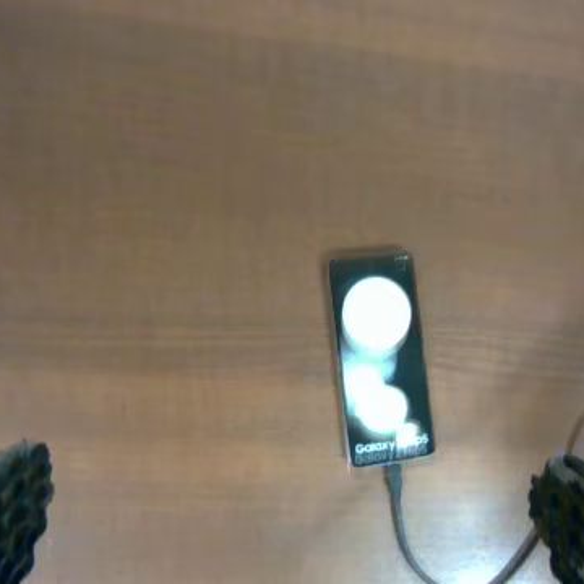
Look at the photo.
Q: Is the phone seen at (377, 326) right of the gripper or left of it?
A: right
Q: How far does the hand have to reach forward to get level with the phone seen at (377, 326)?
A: 29.1 centimetres
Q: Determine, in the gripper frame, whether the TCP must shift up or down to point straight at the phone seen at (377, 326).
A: down
